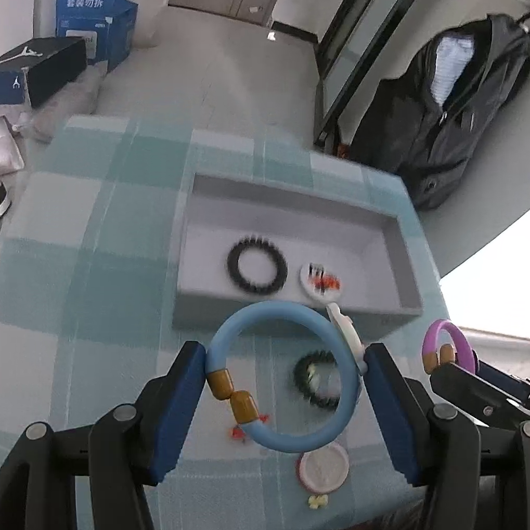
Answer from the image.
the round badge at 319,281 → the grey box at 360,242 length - 2.5 inches
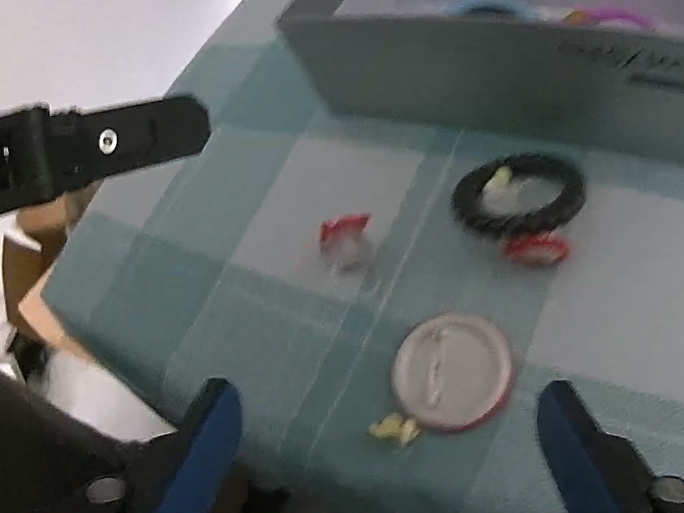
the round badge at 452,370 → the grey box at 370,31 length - 5.3 inches
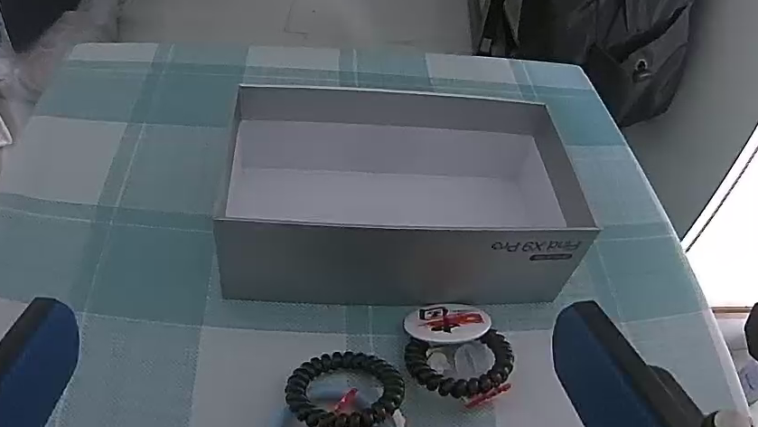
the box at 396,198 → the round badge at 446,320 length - 3.7 inches
